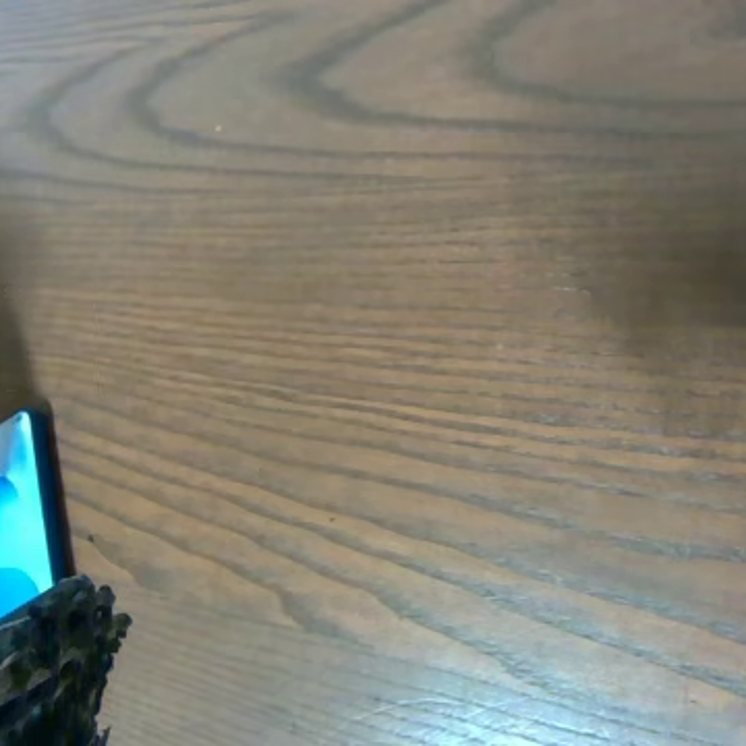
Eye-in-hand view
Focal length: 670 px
The separation between the fingertips and the phone at pixel (7, 537) measures 315 mm.
